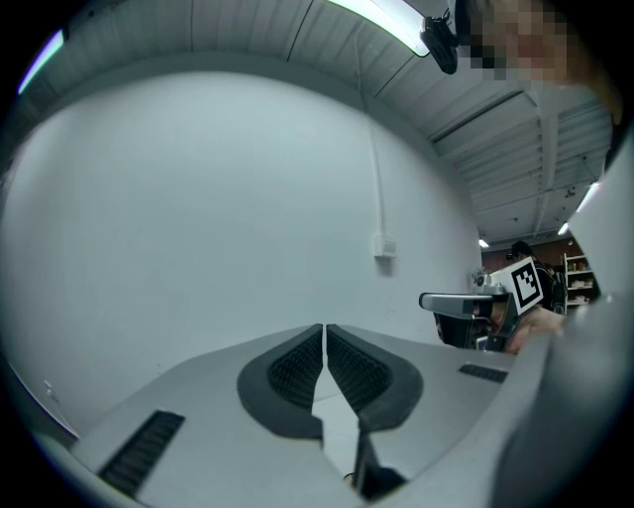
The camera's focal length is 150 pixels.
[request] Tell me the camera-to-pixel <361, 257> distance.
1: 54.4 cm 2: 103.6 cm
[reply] 1
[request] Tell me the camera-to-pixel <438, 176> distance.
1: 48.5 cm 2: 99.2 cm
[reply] 2
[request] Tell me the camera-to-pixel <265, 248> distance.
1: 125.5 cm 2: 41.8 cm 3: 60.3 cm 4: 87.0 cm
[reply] 2
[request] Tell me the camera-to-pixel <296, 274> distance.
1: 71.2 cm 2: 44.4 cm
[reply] 2
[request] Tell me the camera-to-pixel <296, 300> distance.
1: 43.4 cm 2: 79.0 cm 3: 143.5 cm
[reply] 1
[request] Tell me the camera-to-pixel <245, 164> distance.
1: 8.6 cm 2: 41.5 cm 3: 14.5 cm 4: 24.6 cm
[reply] 2
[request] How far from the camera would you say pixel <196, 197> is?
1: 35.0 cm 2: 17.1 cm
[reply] 1
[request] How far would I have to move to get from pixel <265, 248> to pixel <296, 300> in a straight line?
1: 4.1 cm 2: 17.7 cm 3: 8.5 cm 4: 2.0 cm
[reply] 2
